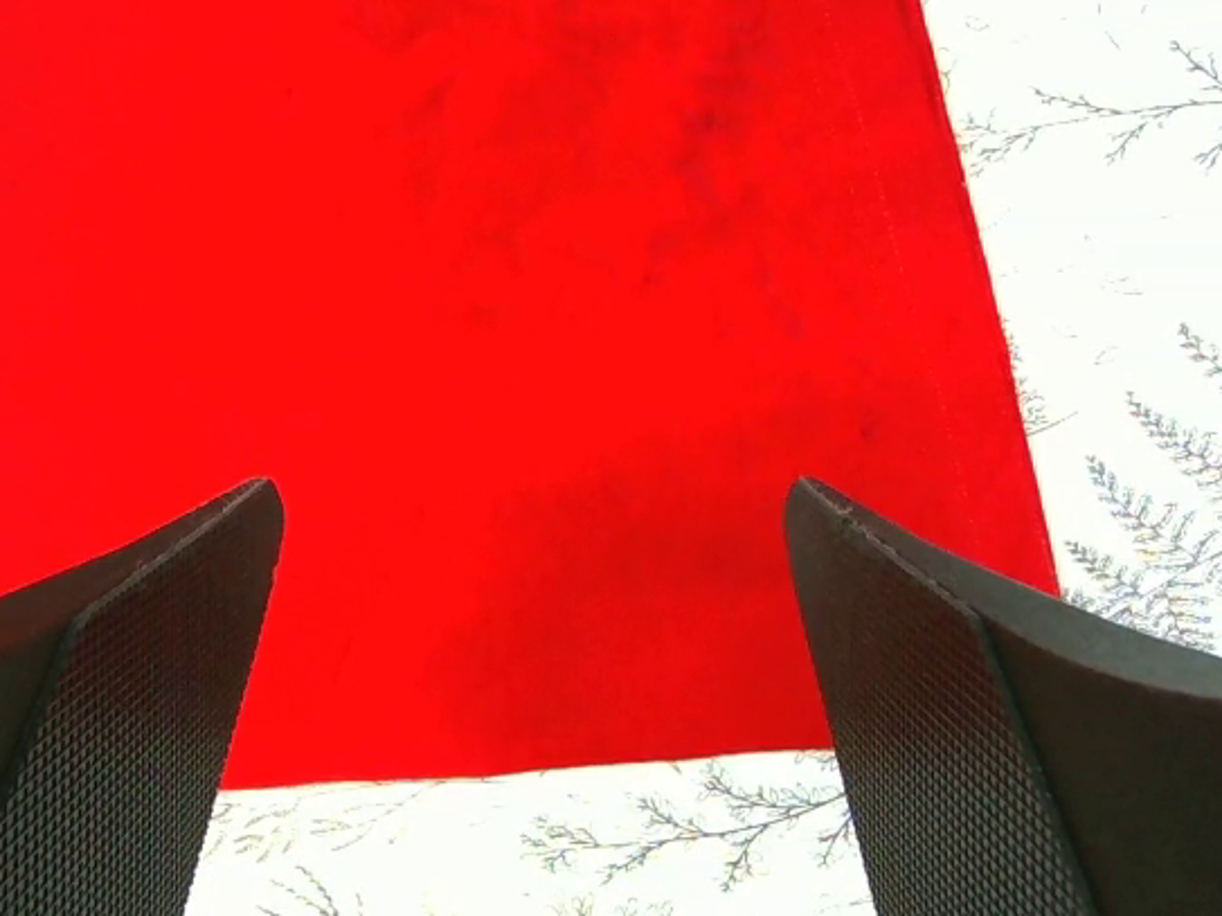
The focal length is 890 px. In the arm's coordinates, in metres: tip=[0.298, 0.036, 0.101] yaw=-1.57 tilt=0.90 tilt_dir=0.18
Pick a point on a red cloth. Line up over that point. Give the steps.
Red cloth: at (484, 190)
Going straight down, the gripper lands at: (612, 458)
Error right in the picture ≈ -0.035 m
Error up in the picture ≈ 0.073 m
Picture right, in the arm's axes = (cos(yaw), sin(yaw)) = (cos(-1.57), sin(-1.57)) = (0.001, -1.000)
Picture up, in the arm's axes = (-sin(yaw), cos(yaw)) = (1.000, 0.001)
Move = error right × picture right + error up × picture up = -0.035 × (0.001, -1.000) + 0.073 × (1.000, 0.001) = (0.073, 0.035) m
Goal = tip + move = (0.298, 0.036) + (0.073, 0.035) = (0.371, 0.071) m
Distance to move = √(0.073² + 0.035²) = 0.081 m
Lined up before moving (within 0.02 m)? 0.081 ≥ 0.02, so no
